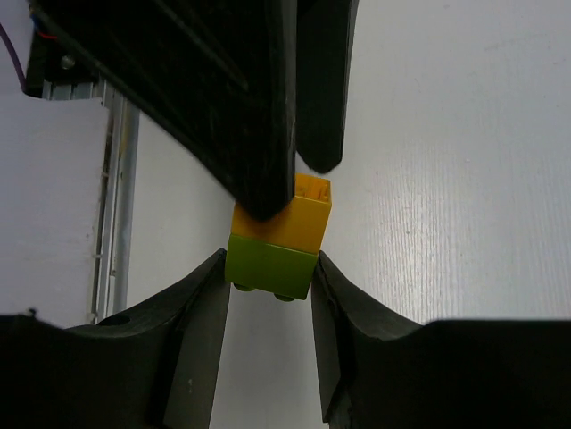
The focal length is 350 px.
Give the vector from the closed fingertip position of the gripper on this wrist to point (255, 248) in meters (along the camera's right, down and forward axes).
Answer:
(-0.004, -0.006, -0.027)

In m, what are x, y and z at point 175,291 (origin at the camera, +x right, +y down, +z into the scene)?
(-0.031, 0.020, 0.097)

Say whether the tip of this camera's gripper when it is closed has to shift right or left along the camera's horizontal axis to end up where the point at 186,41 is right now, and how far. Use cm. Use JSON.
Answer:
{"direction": "left", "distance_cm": 1.8}

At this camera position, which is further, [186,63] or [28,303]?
[28,303]

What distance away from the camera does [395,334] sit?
6.4 cm

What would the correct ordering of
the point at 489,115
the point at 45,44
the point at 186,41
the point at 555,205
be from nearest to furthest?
the point at 186,41 → the point at 555,205 → the point at 489,115 → the point at 45,44

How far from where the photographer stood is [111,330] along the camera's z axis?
0.07 meters

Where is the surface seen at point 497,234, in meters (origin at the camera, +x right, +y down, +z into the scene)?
(0.195, 0.014, 0.320)

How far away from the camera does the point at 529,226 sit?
316mm

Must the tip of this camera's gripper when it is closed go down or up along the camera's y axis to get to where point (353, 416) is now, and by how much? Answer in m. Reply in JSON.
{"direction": "down", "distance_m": 0.022}

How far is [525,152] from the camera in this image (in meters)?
0.33

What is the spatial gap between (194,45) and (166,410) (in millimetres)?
84

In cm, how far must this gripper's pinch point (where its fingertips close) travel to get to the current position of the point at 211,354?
5.1

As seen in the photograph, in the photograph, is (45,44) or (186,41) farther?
(45,44)

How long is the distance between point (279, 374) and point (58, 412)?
1.048 ft

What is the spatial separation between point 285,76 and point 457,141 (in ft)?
1.00

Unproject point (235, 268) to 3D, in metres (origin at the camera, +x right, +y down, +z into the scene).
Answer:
(-0.018, 0.018, 0.126)

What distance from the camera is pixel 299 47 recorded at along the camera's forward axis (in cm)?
14.6

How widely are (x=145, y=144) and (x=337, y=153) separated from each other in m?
0.31

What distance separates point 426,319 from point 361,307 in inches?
10.51

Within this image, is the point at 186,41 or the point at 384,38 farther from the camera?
the point at 384,38

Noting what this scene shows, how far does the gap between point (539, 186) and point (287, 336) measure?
0.27 m

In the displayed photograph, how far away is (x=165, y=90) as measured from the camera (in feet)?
0.30

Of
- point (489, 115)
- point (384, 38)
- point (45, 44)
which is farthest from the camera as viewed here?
point (45, 44)

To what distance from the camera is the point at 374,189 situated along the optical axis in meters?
0.35

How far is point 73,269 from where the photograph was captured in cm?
38.5

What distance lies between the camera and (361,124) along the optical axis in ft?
1.18
